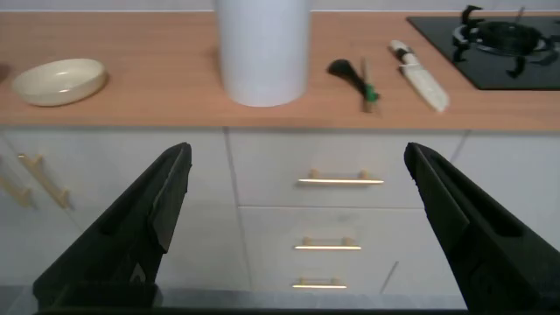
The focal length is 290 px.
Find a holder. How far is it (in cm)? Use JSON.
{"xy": [262, 51], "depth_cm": 35.7}
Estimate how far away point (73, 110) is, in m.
0.401
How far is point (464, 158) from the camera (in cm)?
45.9
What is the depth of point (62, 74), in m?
0.475
